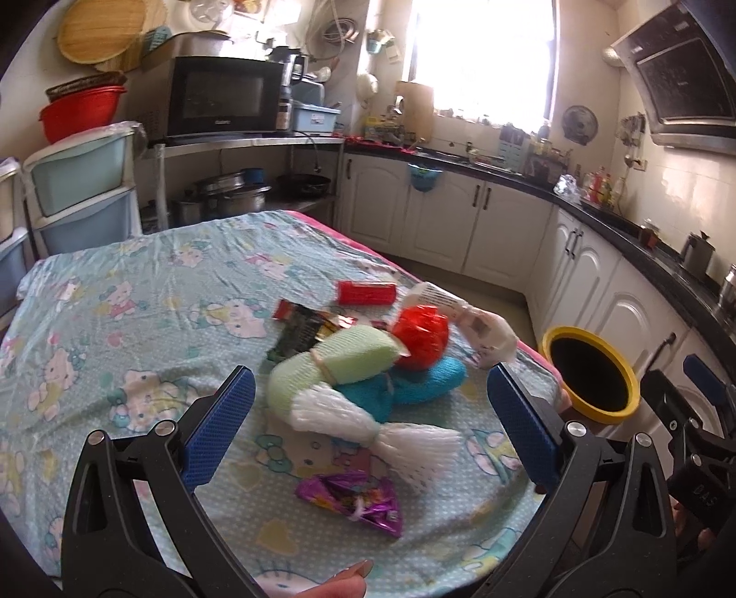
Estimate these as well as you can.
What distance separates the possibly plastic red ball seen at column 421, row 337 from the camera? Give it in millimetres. 259 millimetres
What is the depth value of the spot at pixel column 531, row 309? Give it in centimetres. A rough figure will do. 136 centimetres
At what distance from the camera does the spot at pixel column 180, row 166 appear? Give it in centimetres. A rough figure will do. 95 centimetres
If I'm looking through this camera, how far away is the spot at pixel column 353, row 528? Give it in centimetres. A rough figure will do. 16 centimetres
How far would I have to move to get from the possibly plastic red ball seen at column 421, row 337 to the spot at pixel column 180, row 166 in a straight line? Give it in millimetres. 1256 millimetres
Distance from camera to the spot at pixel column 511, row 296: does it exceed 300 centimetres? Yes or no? no
